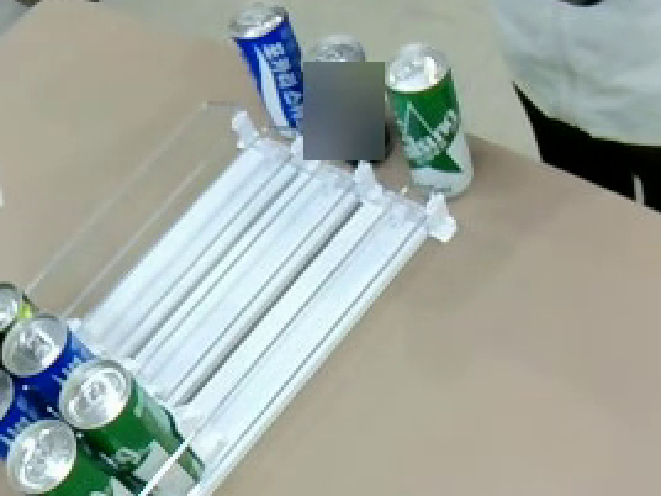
Prompt: camera to point (351, 415) distance pls
Measure in cm. A rough figure will do.
Response: 68

Prompt: How far back from the lens is point (154, 97), in cm? A rough figure will do.
Response: 105

Prompt: closer to camera: point (339, 262) or point (445, 465)?
Response: point (445, 465)

